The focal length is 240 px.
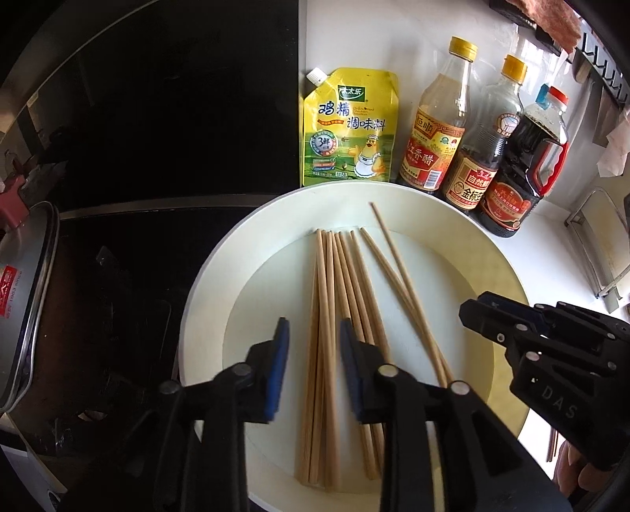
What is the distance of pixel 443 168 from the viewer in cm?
26.2

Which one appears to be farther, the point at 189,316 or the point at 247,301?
the point at 247,301

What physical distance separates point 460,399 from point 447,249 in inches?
8.43

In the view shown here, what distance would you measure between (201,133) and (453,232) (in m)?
0.300

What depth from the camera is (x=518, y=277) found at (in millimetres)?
167

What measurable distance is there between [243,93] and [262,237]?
151 mm

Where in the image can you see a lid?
(24, 299)

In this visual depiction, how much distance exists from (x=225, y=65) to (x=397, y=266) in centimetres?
26.9

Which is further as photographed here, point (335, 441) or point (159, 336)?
point (159, 336)

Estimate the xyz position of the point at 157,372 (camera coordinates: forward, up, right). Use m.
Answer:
(0.182, -0.107, -0.154)

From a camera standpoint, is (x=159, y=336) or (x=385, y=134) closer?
(x=159, y=336)

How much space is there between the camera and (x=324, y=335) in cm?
19.1

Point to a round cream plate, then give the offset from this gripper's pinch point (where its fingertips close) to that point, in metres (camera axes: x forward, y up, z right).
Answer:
(205,276), offset (0.033, 0.026, -0.079)

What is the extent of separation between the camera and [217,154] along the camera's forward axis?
9.96 inches

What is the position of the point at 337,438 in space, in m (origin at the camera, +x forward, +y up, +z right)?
(0.146, -0.132, 0.017)

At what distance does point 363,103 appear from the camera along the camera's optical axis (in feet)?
0.848

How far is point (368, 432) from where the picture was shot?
5.84 inches

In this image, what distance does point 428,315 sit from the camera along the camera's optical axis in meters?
0.210

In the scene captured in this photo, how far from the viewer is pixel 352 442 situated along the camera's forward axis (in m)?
0.147
